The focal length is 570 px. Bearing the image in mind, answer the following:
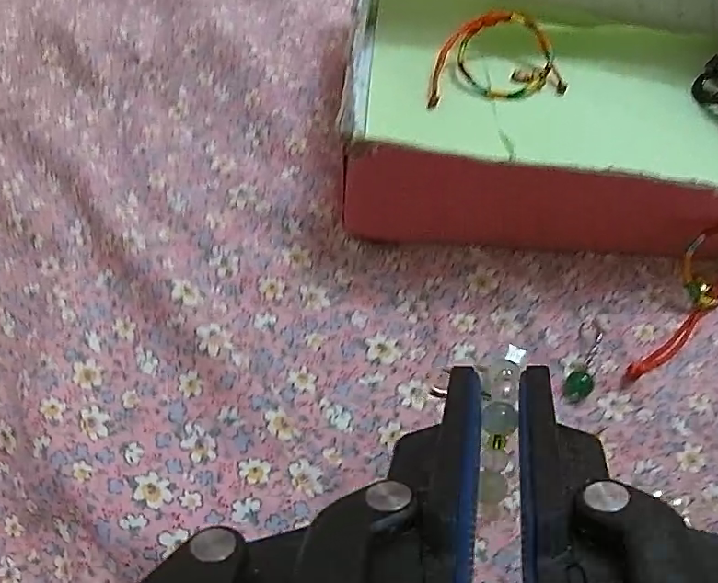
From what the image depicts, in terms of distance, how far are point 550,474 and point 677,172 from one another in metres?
0.212

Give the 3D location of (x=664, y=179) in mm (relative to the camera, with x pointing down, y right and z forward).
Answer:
(-36, 99, 163)

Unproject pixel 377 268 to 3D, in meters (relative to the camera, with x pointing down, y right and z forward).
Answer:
(-0.008, 0.007, 0.205)

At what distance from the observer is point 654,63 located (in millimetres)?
280

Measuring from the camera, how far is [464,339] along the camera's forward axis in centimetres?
19.1

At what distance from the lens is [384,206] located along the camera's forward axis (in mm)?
190

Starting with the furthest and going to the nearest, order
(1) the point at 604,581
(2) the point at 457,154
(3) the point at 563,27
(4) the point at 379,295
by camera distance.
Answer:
1. (3) the point at 563,27
2. (4) the point at 379,295
3. (2) the point at 457,154
4. (1) the point at 604,581

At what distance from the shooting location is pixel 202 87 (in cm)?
24.8

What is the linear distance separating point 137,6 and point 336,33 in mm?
130

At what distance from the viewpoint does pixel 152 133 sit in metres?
0.234

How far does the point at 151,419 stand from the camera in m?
0.165

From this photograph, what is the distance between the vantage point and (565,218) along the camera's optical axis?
0.187 m

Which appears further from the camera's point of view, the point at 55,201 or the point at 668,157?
the point at 668,157

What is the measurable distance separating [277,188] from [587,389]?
5.38 inches

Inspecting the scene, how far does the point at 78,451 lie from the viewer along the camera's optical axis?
0.513ft

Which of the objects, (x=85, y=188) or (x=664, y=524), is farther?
(x=85, y=188)

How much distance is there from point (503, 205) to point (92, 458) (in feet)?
0.515

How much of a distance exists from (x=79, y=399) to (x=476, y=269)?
147 mm

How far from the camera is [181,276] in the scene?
193mm

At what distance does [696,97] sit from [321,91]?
21.2cm

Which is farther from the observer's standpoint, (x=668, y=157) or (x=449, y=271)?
(x=668, y=157)

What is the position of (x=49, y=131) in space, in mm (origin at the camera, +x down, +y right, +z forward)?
(-70, -152, 234)

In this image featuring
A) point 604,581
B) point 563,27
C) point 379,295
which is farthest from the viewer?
point 563,27
